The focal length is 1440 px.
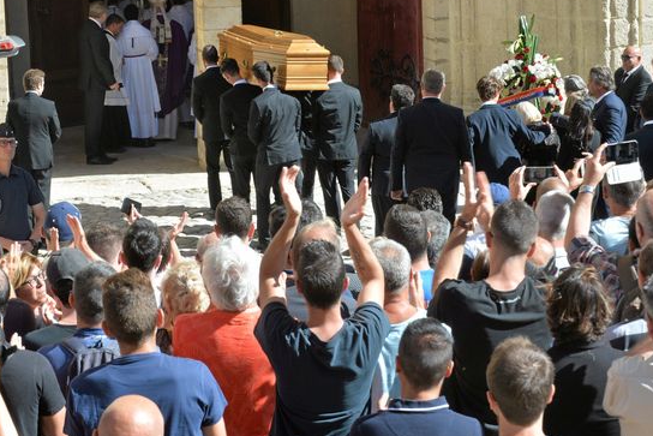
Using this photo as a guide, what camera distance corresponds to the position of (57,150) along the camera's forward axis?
18.0m

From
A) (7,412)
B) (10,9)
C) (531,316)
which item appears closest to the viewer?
(7,412)

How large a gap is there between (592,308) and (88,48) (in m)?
11.8

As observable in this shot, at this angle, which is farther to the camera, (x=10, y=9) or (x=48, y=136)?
(x=10, y=9)

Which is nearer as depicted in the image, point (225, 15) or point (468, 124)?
point (468, 124)

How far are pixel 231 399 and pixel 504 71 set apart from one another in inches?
296

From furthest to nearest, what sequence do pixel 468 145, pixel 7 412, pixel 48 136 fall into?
1. pixel 48 136
2. pixel 468 145
3. pixel 7 412

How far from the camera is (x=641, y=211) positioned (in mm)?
6992

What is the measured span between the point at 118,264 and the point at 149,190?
778 cm

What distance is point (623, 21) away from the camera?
1512 cm

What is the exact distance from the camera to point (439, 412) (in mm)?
5092

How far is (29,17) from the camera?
739 inches

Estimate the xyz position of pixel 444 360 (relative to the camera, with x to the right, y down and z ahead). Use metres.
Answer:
(0.42, 0.51, 5.16)

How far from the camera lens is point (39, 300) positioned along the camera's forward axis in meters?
7.36

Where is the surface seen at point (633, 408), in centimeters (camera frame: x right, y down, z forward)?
(111, 69, 522)

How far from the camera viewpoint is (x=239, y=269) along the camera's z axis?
6.02m

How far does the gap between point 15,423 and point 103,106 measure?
11721 mm

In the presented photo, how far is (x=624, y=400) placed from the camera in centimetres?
526

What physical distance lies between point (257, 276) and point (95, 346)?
0.75m

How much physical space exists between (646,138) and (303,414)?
6.14 metres

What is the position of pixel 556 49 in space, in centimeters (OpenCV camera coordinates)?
(250, -183, 1567)

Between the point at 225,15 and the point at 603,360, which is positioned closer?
the point at 603,360

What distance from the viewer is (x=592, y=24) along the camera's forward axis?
15.3m
